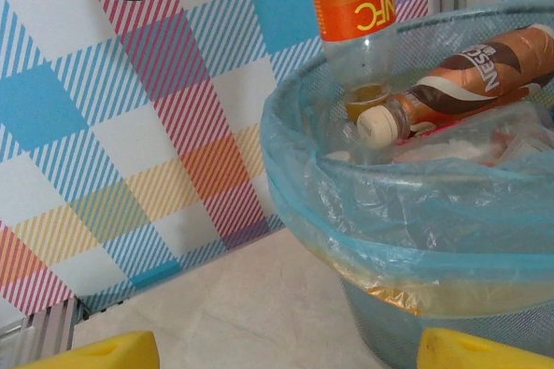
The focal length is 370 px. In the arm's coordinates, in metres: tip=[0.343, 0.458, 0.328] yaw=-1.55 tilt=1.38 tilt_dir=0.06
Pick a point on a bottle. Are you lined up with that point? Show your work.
Bottle: at (492, 74)
Where the gripper would land if it went straight down: below the image
Error right in the image ~ 0.157 m
Error up in the image ~ 0.234 m
Image right, in the arm's axes = (cos(yaw), sin(yaw)) = (cos(-1.55), sin(-1.55)) = (0.021, -1.000)
Image up, in the arm's axes = (-sin(yaw), cos(yaw)) = (1.000, 0.021)
Move = error right * image right + error up * image up = 0.157 * (0.021, -1.000) + 0.234 * (1.000, 0.021) = (0.237, -0.152) m
Goal = tip + move = (0.343, 0.458) + (0.237, -0.152) = (0.580, 0.306) m
Length of the move = sqrt(0.237**2 + (-0.152)**2) = 0.282 m
Lined up (within 0.02 m)? 0.282 >= 0.02, so no
